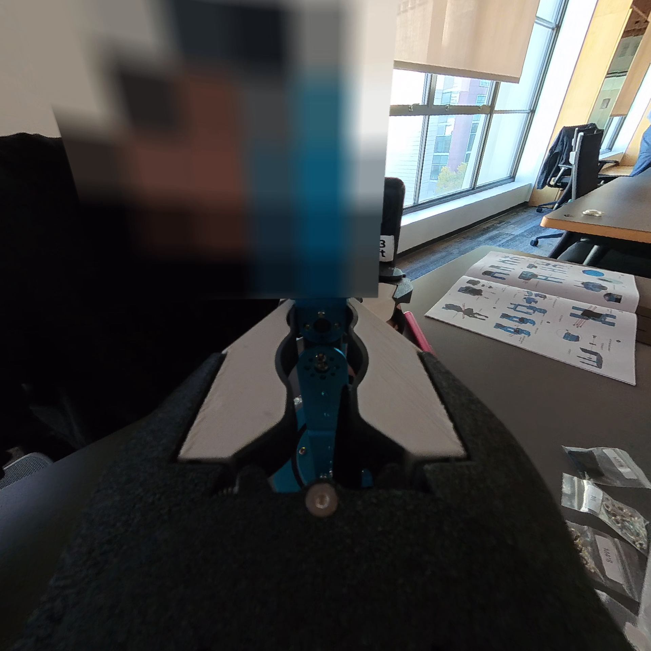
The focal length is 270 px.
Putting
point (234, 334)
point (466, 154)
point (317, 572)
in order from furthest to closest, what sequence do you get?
point (466, 154) > point (234, 334) > point (317, 572)

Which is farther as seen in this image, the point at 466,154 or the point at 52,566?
the point at 466,154

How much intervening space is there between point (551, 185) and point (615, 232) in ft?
12.114

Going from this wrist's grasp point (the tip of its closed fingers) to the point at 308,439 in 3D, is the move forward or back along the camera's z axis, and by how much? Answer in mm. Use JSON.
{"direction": "forward", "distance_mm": 74}

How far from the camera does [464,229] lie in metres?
3.375

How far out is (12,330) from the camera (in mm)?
257

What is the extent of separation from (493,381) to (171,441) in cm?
41.0

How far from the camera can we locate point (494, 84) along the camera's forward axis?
296.2cm

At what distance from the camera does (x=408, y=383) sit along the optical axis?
8.2 cm

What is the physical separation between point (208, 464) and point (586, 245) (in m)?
2.079

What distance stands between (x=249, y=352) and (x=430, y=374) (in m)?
0.060

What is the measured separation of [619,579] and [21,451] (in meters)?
0.714

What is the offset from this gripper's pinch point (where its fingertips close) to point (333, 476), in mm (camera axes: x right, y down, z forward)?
(6, 109, 16)

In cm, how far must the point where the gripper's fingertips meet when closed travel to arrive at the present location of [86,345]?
30.7

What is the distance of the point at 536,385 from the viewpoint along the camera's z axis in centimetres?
36.5

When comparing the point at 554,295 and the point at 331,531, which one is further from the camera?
the point at 554,295

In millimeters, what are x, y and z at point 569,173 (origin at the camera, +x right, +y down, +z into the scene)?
(3025, -1890, 3386)

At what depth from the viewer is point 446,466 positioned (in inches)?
2.40

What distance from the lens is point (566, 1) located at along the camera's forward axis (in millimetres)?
3101

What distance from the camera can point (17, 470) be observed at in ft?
1.285

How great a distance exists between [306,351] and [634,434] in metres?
0.402

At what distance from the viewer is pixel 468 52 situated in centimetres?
220.9

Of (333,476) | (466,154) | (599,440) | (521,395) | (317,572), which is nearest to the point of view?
(317,572)

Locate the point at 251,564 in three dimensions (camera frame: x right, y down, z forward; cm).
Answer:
(-1.2, 3.8, 4.4)

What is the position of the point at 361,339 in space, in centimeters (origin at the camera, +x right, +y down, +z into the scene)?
(1.3, 0.5, 10.0)

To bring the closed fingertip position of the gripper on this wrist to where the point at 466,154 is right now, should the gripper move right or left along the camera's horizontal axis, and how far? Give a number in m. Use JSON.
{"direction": "right", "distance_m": 1.675}

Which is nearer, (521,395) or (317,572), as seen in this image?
(317,572)
